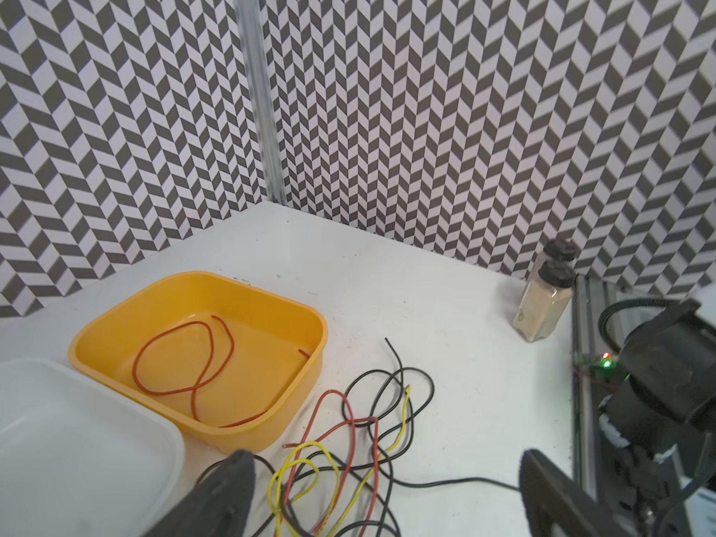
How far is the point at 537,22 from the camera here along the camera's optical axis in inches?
17.06

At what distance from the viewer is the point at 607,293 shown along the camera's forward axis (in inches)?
19.51

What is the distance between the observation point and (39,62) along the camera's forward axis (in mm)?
432

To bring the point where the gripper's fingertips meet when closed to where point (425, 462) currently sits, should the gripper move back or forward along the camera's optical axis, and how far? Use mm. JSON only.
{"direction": "forward", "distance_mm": 198}

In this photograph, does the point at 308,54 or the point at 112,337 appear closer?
the point at 112,337

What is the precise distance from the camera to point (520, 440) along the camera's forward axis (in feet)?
0.989

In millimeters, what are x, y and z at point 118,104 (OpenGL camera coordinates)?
(-375, 239, -511)

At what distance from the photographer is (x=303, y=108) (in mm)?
690

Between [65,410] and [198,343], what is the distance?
13.5cm

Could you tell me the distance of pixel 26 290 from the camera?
0.458 m

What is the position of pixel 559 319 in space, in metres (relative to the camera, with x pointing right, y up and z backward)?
(0.288, -0.068, -0.411)

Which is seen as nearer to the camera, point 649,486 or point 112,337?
point 649,486

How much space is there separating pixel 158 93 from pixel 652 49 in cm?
74.1

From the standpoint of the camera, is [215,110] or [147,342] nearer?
[147,342]

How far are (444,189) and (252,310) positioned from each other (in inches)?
16.51

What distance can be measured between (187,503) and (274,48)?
779mm

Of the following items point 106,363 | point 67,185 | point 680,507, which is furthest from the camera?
point 67,185

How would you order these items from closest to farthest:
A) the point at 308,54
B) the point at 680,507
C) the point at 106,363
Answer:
the point at 680,507 → the point at 106,363 → the point at 308,54

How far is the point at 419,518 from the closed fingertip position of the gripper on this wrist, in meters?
0.225

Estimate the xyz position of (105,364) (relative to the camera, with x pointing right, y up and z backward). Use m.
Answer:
(-0.283, -0.103, -0.347)

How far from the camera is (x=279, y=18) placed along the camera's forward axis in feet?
2.082

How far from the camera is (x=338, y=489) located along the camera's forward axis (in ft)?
0.872

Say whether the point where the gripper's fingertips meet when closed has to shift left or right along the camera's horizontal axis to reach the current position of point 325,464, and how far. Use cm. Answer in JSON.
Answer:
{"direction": "left", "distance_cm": 3.6}

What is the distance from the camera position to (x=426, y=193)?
24.48 inches

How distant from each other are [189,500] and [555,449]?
353mm

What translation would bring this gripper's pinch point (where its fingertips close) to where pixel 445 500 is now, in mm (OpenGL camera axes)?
(76, -144, -170)

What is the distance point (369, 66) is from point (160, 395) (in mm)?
591
